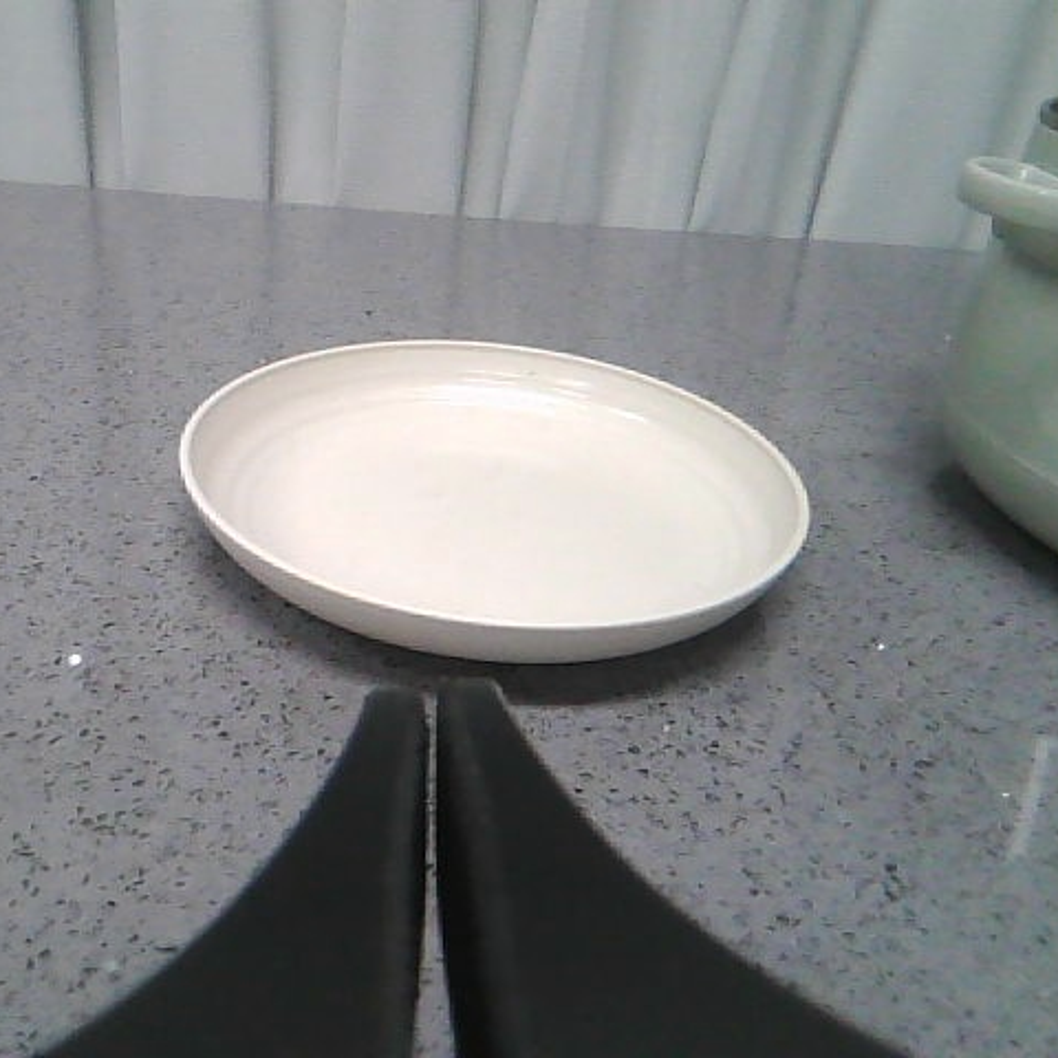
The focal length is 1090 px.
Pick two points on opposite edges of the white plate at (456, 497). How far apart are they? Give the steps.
Real span ≈ 18.2 cm
Edge pixels: (179, 463), (805, 541)
Span in the image = √((805 − 179)² + (541 − 463)²) = 631 px
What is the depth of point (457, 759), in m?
0.10
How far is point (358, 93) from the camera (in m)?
0.71
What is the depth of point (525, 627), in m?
0.26
